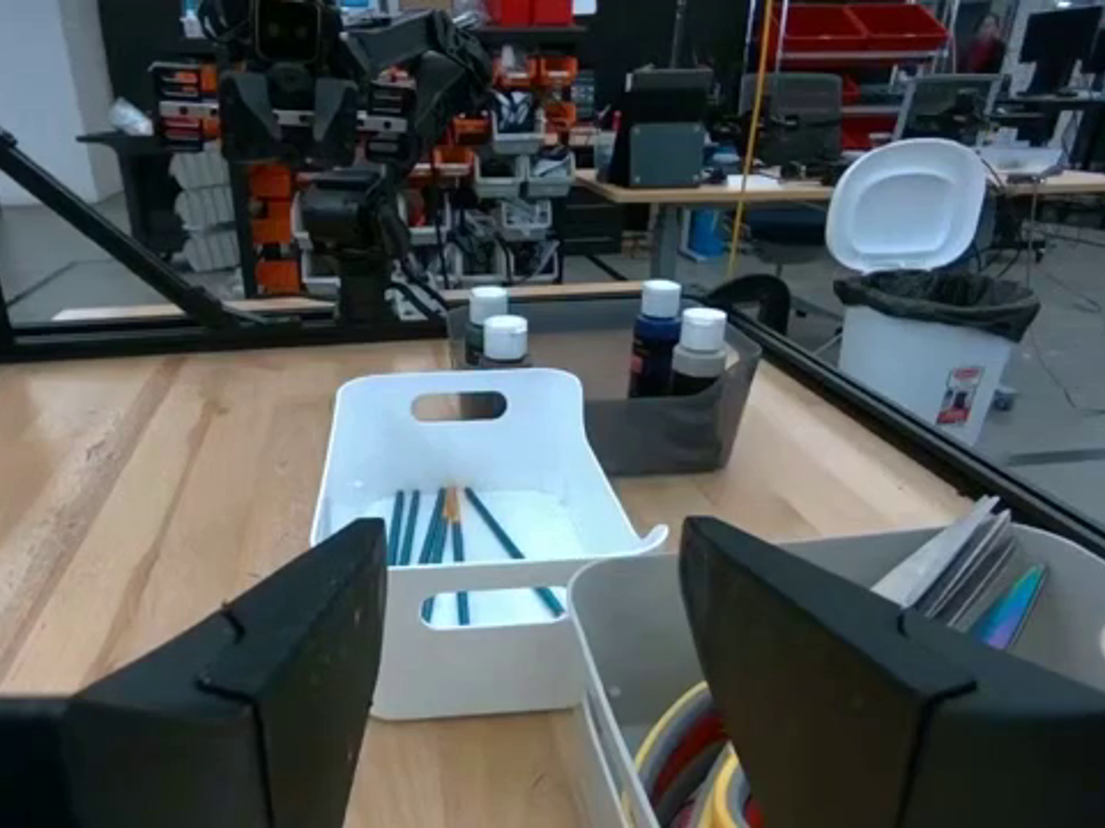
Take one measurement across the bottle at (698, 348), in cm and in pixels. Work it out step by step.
True size: about 5.2 cm
Endpoints: (698, 309), (698, 392)
Size in the image = 392 - 309 = 83 px
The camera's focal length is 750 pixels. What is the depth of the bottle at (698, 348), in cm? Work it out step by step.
Distance = focal length * true size / size in the image = 750 * 5.2 / 83 = 47.0 cm
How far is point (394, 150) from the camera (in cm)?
56.5
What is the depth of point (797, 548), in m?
0.279
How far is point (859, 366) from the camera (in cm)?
197.8
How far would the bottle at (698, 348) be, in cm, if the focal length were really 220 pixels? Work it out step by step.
Distance = focal length * true size / size in the image = 220 * 5.2 / 83 = 13.8 cm
